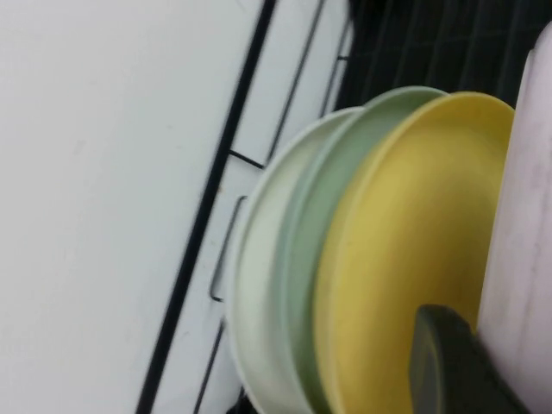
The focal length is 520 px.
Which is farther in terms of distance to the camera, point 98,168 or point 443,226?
point 98,168

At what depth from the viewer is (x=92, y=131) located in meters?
0.352

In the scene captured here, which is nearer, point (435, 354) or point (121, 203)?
point (435, 354)

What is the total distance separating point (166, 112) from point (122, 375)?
197 mm

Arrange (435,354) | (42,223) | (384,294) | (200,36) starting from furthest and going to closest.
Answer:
(200,36), (42,223), (384,294), (435,354)

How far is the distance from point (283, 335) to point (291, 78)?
30.6 cm

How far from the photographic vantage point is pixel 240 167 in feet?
1.458

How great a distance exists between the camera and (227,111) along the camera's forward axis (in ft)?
1.402

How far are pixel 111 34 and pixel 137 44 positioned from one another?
0.019m

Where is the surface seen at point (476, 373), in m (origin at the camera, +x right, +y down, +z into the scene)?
(0.032, 0.025, 0.083)

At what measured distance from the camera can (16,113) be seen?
1.048ft

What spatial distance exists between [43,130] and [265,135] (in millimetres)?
192

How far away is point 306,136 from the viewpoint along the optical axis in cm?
25.6

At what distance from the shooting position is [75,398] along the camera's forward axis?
361 mm

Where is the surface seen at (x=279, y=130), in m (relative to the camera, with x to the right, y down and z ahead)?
(0.006, -0.077, 0.474)

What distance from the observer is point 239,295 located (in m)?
0.260

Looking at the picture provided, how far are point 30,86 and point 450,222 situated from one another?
0.260 meters

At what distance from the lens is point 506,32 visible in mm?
401

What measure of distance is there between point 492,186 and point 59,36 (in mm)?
276

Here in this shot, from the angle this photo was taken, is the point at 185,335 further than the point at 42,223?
Yes

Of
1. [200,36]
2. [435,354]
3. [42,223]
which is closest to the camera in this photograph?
[435,354]

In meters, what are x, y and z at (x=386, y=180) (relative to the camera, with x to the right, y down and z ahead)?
(0.053, -0.016, 0.243)

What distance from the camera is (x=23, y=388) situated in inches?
13.28
